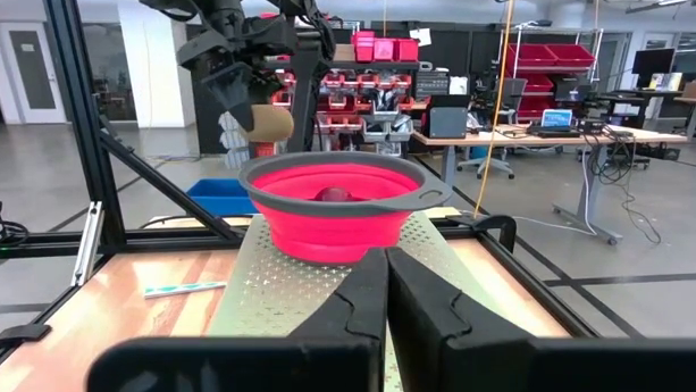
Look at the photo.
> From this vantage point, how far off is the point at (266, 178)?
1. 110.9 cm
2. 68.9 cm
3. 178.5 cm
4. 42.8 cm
4.
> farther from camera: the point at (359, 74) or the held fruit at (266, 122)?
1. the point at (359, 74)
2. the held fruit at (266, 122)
1.
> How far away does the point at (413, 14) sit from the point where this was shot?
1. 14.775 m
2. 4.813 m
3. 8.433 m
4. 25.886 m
2.
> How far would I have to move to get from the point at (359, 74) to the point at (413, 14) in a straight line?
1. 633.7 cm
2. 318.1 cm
2.
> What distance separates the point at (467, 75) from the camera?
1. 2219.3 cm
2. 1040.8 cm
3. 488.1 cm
3.
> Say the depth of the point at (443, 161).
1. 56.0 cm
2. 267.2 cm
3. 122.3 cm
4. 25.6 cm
2.
